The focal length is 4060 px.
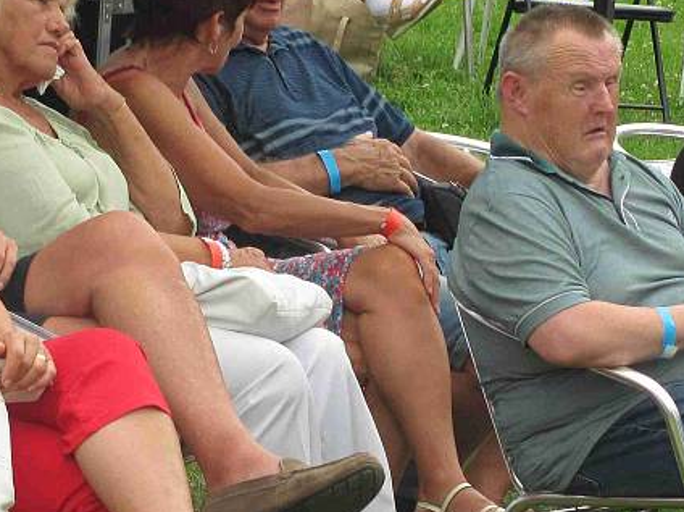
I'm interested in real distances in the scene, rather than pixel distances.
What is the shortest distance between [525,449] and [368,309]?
69 cm

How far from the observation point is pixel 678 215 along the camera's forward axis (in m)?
7.99

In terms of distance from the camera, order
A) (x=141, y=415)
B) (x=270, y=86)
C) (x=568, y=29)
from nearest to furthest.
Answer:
(x=141, y=415)
(x=568, y=29)
(x=270, y=86)

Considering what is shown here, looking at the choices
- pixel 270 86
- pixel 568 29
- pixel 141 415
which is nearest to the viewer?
pixel 141 415

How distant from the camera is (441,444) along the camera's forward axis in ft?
26.0

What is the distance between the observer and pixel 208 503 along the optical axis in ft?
22.0

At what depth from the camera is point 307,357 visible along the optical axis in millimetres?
7585

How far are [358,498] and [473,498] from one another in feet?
4.24

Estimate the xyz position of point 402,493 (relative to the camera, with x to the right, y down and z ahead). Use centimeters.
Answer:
(12, 48, 818)

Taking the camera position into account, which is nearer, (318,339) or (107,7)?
(318,339)

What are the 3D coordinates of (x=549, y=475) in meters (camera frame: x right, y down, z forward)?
(0.38, 0.40, 7.41)

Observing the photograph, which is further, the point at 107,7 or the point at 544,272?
the point at 107,7

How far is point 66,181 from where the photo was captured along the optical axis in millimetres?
7895

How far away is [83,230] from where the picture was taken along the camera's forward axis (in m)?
7.32

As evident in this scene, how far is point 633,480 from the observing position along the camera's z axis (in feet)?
24.2

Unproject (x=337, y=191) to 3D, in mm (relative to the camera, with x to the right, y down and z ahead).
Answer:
(-9, -145, 9156)

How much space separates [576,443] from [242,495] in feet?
3.24

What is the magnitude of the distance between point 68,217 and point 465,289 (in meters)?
0.77

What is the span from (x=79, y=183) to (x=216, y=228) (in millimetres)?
912

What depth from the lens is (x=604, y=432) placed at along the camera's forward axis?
290 inches

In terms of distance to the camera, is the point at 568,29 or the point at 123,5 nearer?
the point at 568,29

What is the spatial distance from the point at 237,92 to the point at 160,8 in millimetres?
701

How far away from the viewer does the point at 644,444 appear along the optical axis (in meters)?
7.30
